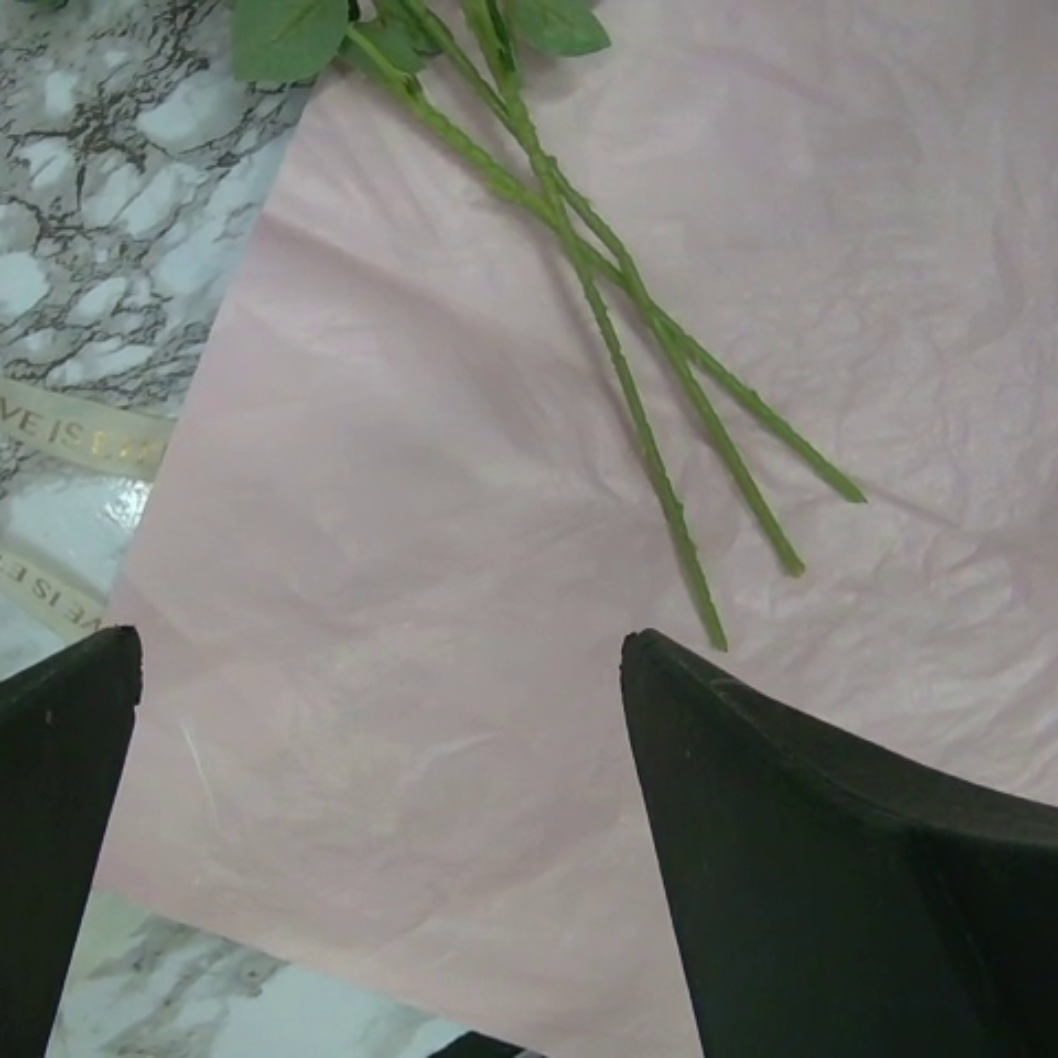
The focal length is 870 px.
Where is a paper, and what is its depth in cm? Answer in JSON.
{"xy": [400, 552], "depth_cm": 33.7}
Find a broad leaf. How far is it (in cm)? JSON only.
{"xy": [287, 42], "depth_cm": 26.9}
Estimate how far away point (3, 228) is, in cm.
31.3
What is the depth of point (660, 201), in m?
0.314
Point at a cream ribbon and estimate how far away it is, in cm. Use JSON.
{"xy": [91, 435], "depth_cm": 32.6}
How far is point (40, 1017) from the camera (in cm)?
11.2
